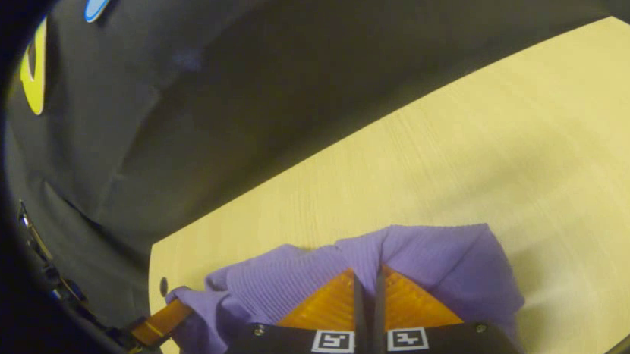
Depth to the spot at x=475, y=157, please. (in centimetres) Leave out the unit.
17
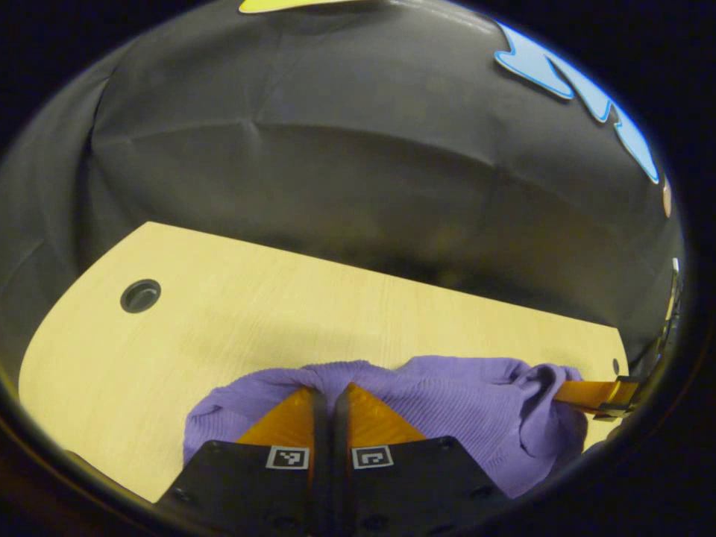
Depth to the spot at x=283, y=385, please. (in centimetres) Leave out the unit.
13
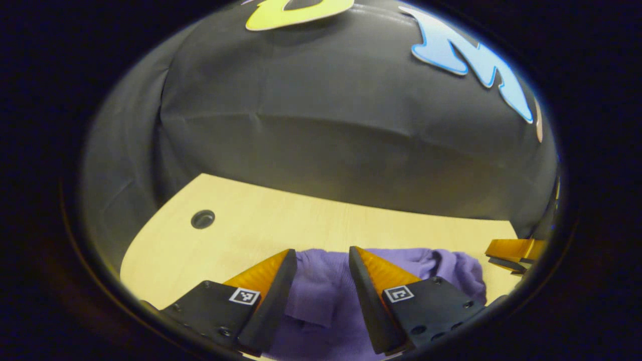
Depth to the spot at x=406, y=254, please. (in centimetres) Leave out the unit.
23
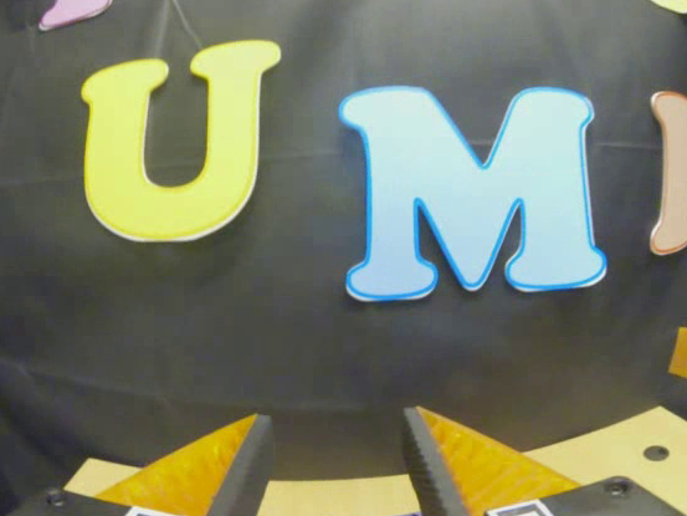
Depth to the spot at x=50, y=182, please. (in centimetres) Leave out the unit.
53
